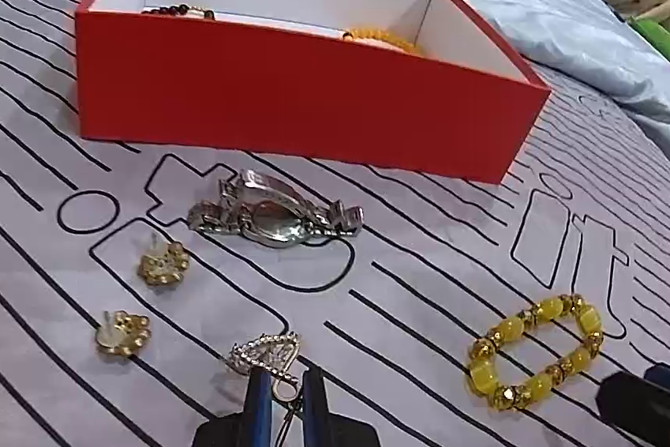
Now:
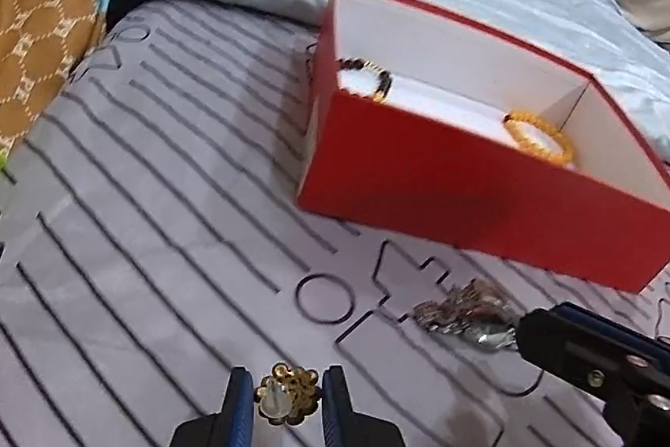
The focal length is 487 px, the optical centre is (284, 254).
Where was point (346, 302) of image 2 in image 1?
[110, 213]
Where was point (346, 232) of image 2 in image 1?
[125, 152]
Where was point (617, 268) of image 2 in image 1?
[464, 157]
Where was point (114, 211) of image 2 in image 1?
out of view
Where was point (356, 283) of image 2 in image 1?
[124, 195]
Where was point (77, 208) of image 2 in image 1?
out of view
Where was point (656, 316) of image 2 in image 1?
[524, 205]
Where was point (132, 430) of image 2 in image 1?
out of view
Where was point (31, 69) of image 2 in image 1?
out of view
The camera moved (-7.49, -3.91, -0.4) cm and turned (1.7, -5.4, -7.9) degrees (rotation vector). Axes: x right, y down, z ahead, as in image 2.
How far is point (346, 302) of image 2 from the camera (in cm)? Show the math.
Same point in image 1: (110, 213)
Lens distortion: too large to triangulate
Depth ≈ 19.7 cm
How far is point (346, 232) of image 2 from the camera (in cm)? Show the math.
Same point in image 1: (125, 152)
Lens distortion: too large to triangulate
Depth ≈ 22.3 cm
